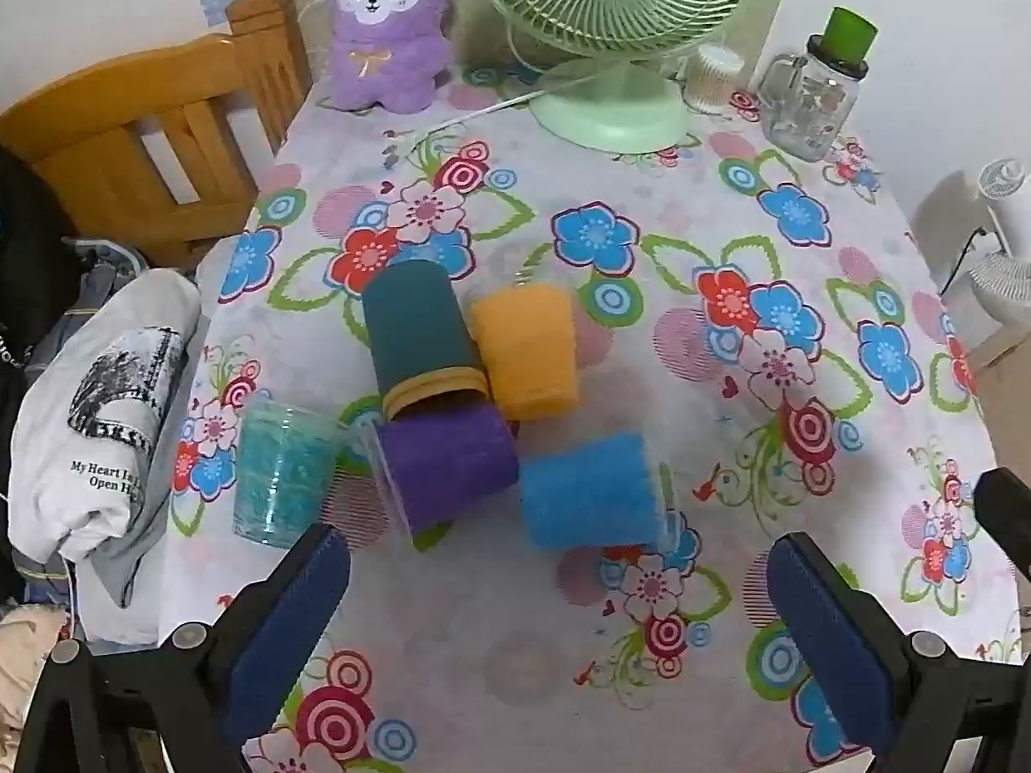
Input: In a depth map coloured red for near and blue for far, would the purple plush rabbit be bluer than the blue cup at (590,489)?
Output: yes
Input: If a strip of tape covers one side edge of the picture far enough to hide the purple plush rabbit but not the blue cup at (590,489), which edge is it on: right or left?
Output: left
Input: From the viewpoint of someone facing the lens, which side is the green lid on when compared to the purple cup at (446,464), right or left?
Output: left
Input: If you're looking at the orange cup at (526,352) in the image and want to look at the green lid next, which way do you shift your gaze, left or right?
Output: right
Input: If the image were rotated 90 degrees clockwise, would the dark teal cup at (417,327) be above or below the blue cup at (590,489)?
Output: above
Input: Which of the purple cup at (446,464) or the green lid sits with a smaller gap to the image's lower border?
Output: the purple cup
